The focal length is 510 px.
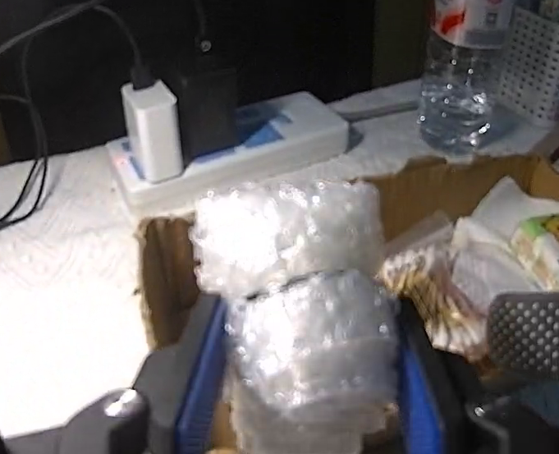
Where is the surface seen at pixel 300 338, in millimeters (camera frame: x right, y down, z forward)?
(4, 21, 95)

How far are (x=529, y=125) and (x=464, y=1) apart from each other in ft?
0.631

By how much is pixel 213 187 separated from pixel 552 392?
0.864 ft

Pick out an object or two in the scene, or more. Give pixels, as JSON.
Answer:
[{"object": "cardboard box", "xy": [168, 286]}]

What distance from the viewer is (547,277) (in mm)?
245

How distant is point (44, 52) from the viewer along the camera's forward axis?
2.097ft

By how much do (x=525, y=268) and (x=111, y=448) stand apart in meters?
0.253

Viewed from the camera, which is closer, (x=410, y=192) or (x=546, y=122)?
(x=410, y=192)

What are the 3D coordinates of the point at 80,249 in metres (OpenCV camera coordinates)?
(-0.133, 0.016, 0.319)

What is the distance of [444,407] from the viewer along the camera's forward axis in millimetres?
80

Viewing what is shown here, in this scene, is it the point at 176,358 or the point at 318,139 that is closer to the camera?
the point at 176,358

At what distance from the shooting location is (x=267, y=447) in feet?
0.350

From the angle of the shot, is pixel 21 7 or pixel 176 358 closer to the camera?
pixel 176 358

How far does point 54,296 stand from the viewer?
11.34 inches

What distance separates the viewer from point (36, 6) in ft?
1.959

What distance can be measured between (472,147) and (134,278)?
30.8 centimetres

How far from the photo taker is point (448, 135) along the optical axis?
0.417 metres

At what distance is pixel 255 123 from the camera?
1.315ft
